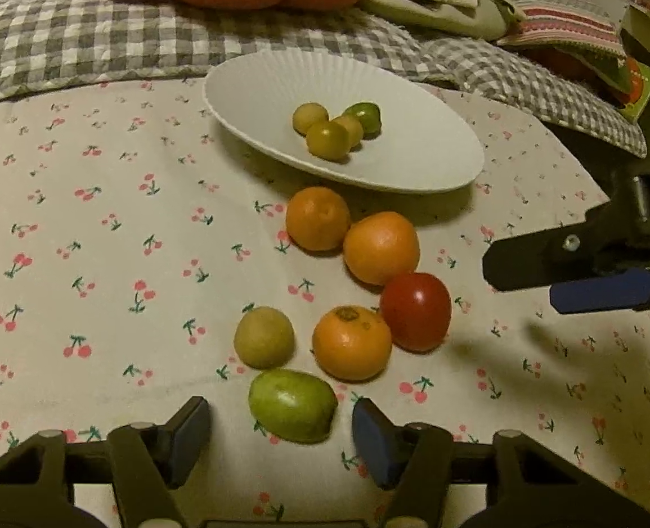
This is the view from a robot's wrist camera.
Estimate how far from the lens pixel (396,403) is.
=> roughly 0.18m
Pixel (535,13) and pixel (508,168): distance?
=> roughly 0.42m
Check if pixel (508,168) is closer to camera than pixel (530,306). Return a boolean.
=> false
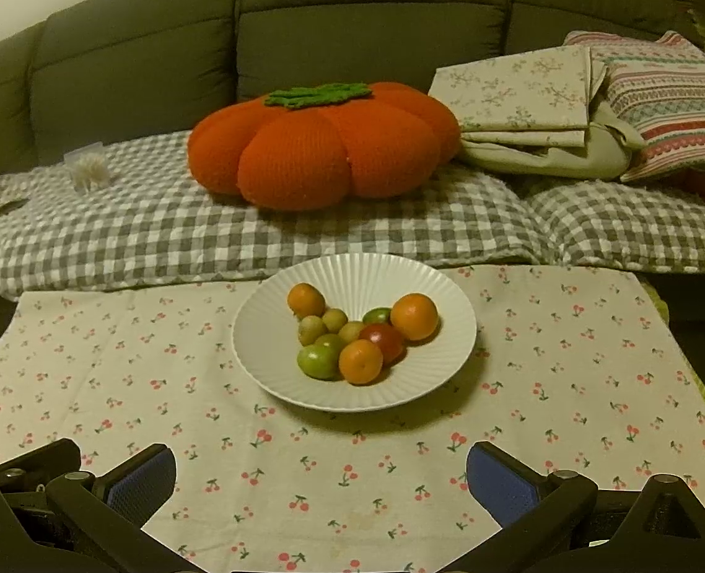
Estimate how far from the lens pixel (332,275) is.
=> roughly 0.48m
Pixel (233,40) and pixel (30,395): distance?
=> roughly 0.87m
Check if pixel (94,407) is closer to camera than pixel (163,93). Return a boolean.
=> true
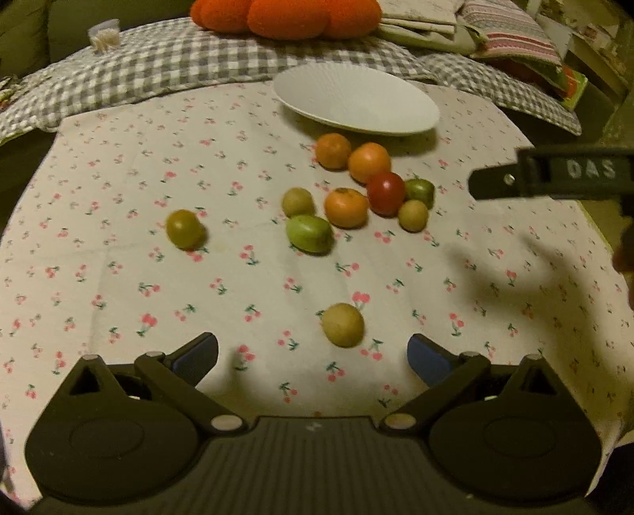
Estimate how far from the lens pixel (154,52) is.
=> roughly 0.34m
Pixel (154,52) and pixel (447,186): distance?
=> roughly 0.49m
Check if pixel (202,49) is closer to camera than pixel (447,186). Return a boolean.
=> false
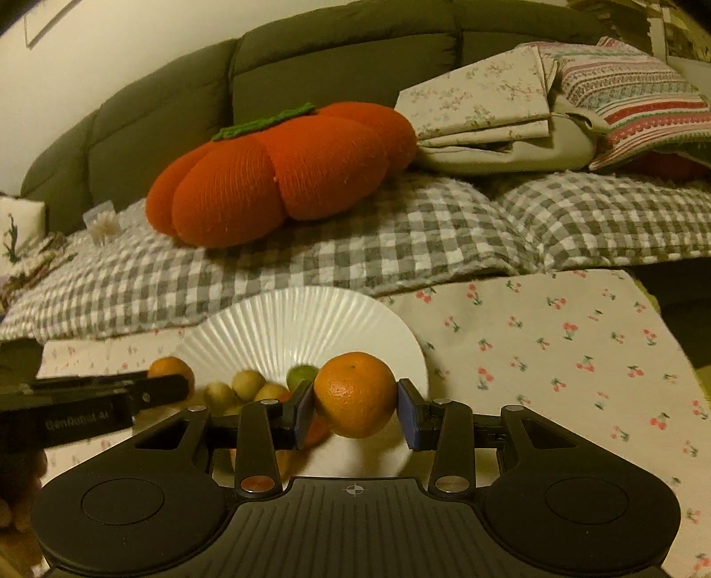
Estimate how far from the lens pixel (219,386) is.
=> roughly 0.22m
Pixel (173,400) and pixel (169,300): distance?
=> roughly 0.21m
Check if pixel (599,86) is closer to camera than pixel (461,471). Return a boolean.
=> false
